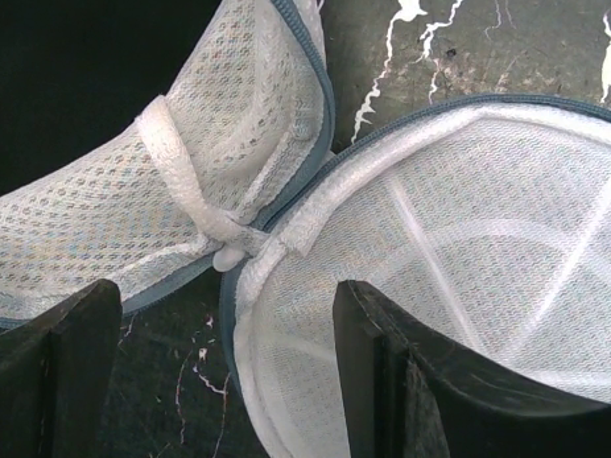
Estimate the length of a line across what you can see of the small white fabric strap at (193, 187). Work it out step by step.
True size ≈ 4.9 cm
Endpoints: (140, 115), (243, 254)
Apparent size = √((243 - 140)² + (254 - 115)²) = 173 px
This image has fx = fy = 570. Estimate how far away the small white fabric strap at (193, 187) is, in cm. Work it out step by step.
Distance = focal length × true size / apparent size = 570 × 4.9 / 173 = 16.1 cm
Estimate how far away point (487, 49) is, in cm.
18.2
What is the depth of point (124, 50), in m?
0.173
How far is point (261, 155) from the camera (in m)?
0.153
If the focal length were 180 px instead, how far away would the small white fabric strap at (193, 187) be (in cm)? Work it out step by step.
Distance = focal length × true size / apparent size = 180 × 4.9 / 173 = 5.1 cm
